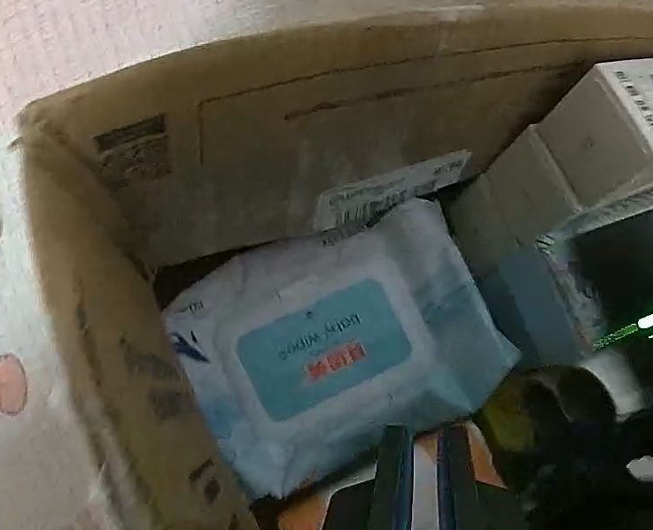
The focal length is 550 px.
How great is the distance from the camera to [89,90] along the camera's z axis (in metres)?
0.12

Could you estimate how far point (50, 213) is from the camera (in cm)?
11.6

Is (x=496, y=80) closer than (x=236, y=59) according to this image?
No

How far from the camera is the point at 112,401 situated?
0.359ft

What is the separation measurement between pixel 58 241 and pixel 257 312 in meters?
0.14

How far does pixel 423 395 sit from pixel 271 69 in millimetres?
170

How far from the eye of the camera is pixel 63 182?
5.08 inches

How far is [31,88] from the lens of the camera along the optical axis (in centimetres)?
29.1

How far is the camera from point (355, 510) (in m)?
0.09

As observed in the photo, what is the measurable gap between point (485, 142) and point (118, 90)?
0.17 metres

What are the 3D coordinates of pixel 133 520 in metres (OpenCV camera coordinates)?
(-0.041, 0.050, 0.096)

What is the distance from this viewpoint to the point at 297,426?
239 millimetres

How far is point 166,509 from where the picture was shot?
4.32 inches

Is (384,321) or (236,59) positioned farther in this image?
(384,321)

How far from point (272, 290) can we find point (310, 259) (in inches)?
0.94

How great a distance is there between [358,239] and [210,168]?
4.30 inches

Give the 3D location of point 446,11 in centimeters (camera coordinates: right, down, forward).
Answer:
(3.4, -8.0, 15.3)

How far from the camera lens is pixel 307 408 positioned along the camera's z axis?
0.793ft

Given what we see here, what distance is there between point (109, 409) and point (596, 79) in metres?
0.21

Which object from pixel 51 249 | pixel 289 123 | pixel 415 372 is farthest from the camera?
pixel 415 372

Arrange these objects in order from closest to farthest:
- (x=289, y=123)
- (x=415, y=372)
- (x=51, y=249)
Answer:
1. (x=51, y=249)
2. (x=289, y=123)
3. (x=415, y=372)

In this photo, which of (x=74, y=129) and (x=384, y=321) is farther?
(x=384, y=321)

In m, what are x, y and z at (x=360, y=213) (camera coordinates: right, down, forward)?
(0.016, -0.025, 0.261)
